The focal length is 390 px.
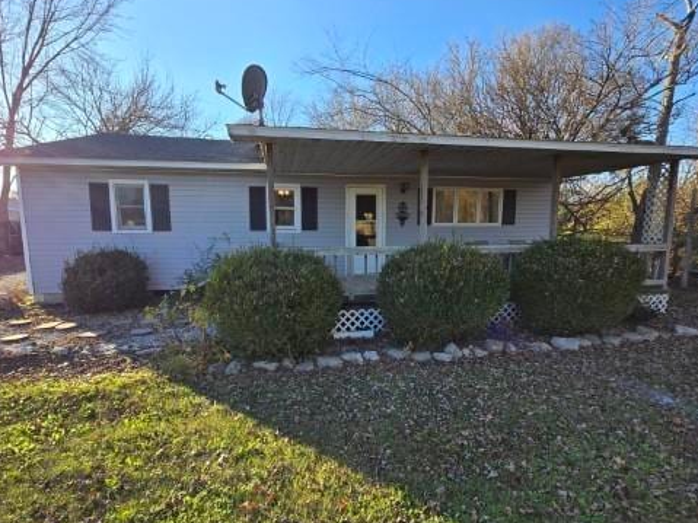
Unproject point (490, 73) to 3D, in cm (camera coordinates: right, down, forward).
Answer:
(446, -590, 1269)

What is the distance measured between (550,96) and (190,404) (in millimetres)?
12812

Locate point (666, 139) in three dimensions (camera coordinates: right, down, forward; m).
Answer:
(8.80, -3.37, 11.07)

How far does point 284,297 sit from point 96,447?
2.21 metres

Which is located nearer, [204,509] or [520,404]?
[204,509]

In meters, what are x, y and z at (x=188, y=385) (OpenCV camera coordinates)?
(-1.74, 1.35, 4.16)

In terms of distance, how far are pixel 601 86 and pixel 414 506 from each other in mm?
12971

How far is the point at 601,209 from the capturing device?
12.5 m

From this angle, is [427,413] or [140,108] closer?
[427,413]

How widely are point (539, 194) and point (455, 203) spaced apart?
8.09ft

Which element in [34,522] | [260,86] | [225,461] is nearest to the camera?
[34,522]

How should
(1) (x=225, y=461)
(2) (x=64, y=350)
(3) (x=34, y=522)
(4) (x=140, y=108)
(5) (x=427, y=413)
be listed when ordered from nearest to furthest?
1. (3) (x=34, y=522)
2. (1) (x=225, y=461)
3. (5) (x=427, y=413)
4. (2) (x=64, y=350)
5. (4) (x=140, y=108)

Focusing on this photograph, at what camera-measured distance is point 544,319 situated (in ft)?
18.4

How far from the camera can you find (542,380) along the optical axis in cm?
424

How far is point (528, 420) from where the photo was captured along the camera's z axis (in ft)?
11.2

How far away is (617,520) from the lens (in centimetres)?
223

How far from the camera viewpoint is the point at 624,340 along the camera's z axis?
5612 mm

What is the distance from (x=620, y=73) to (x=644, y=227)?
20.4 feet

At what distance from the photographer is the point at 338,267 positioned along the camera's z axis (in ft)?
25.8

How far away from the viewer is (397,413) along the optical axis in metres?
3.56

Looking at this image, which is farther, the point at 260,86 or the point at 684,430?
the point at 260,86

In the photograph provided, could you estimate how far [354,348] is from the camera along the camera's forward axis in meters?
5.23

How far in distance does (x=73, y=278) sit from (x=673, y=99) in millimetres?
15053
